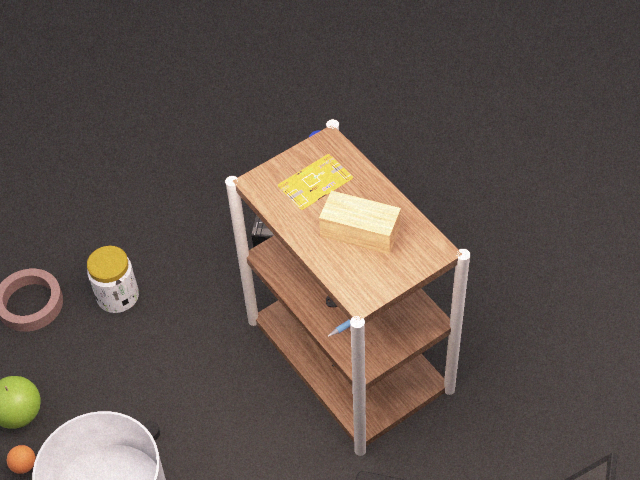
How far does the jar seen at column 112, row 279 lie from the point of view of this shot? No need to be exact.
1.7 m
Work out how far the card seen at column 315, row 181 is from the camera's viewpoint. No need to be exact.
1.5 m
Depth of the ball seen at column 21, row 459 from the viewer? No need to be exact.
1.6 m
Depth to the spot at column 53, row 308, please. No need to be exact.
1.8 m
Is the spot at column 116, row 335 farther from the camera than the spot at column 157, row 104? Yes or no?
no
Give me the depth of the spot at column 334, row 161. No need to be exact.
1.5 m
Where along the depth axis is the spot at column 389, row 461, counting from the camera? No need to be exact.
1.6 m
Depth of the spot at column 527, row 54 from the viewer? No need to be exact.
2.1 m
